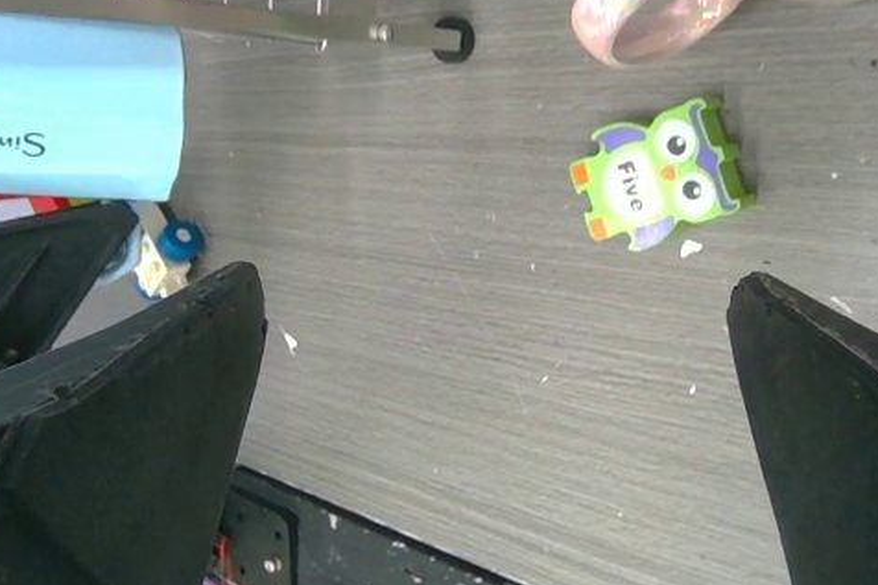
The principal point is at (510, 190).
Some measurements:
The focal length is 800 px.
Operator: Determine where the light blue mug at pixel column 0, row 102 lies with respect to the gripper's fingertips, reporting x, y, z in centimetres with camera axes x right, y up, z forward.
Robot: (-18.6, 5.1, 14.5)
